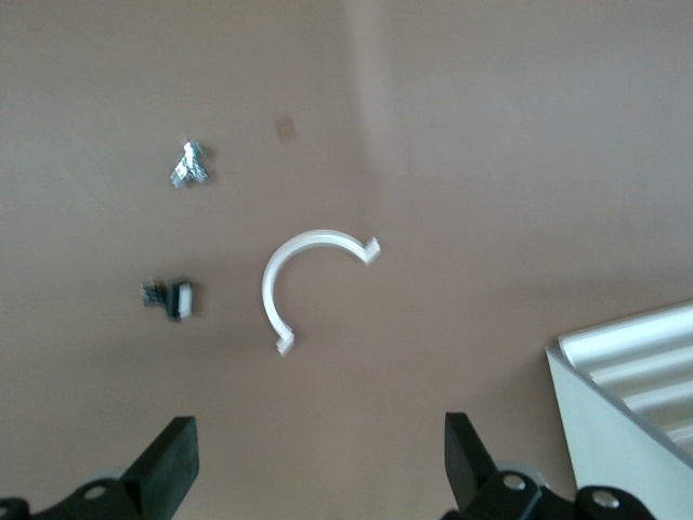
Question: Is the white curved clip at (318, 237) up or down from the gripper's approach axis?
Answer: For pointing at the white curved clip at (318, 237), the required vertical shift in the tool frame is up.

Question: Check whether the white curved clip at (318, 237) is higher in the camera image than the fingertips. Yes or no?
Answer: Yes.

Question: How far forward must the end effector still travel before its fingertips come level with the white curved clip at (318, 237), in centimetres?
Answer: For the fingertips to be even with the white curved clip at (318, 237), the arm must advance 40.2 centimetres.

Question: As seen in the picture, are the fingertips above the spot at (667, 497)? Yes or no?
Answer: Yes.

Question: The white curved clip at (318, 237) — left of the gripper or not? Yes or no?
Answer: yes

